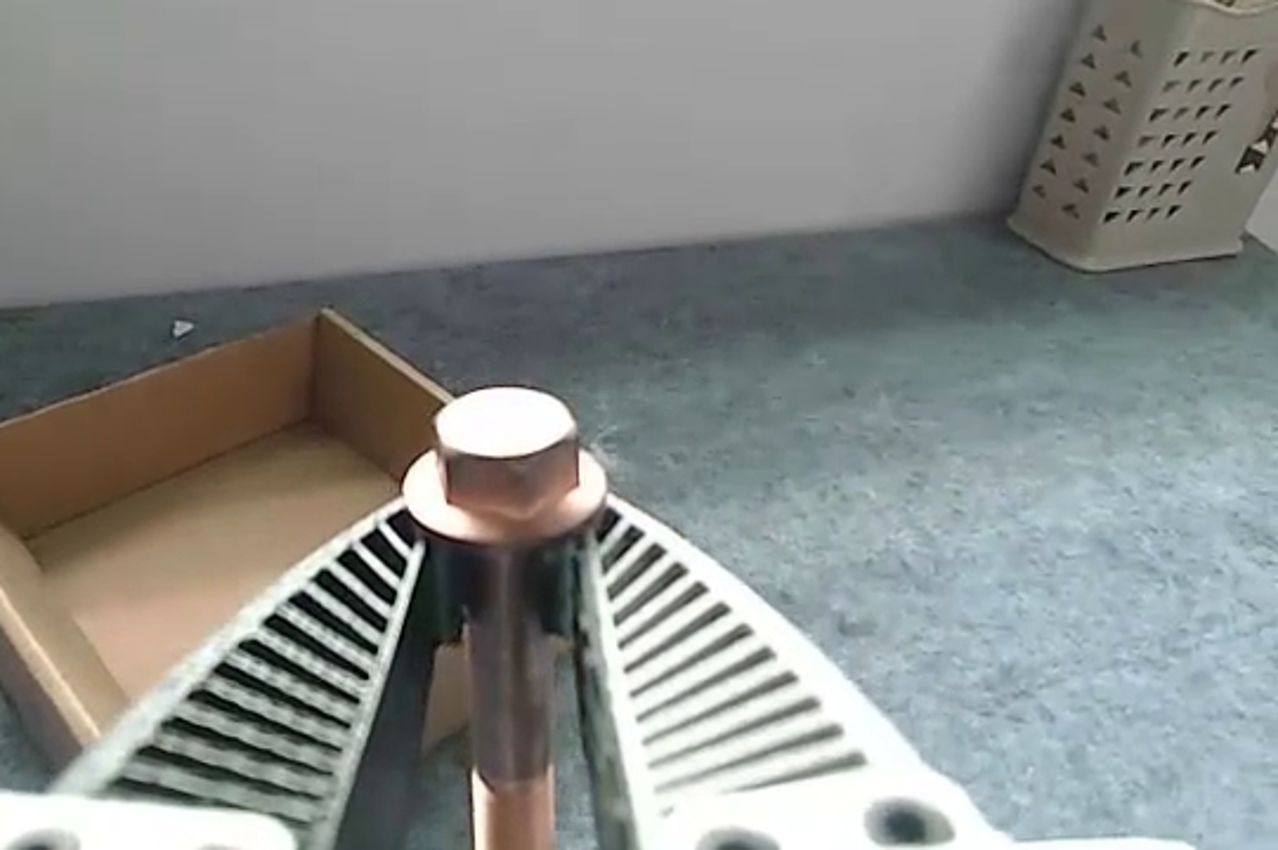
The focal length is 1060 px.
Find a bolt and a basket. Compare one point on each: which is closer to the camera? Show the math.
Bolt: pixel (504, 459), depth ≈ 11.1 cm
Basket: pixel (1170, 81), depth ≈ 56.2 cm
Compare the depths: 11.1 < 56.2
Closer: bolt
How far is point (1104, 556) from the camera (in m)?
0.42
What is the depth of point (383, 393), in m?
0.39
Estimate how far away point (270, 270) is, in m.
0.51
